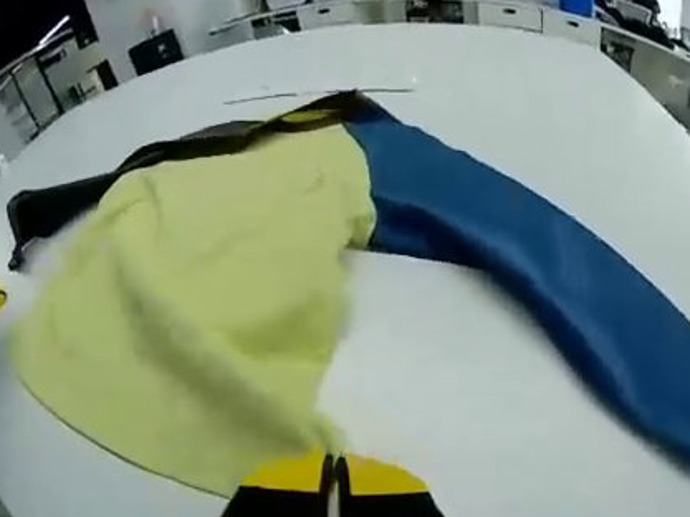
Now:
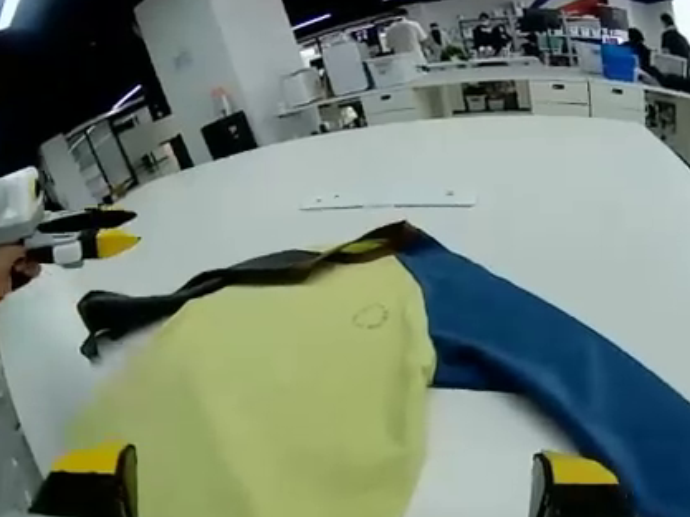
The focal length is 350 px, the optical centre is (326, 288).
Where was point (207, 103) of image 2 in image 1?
[136, 25]
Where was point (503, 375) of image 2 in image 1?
[455, 242]
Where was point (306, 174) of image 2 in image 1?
[236, 75]
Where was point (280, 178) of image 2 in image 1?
[208, 81]
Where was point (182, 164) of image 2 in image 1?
[107, 86]
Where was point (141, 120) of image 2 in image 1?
[68, 52]
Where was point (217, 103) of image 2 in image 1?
[147, 24]
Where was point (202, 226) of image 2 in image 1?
[125, 134]
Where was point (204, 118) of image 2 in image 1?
[132, 40]
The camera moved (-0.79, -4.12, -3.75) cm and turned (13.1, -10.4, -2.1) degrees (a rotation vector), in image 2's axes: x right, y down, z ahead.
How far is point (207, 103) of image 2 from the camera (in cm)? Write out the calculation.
In image 1: (136, 25)
Lens distortion: too large to triangulate
Estimated depth ≈ 242.6 cm
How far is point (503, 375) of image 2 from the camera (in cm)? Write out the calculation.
In image 1: (455, 242)
Lens distortion: too large to triangulate
Estimated depth ≈ 22.0 cm
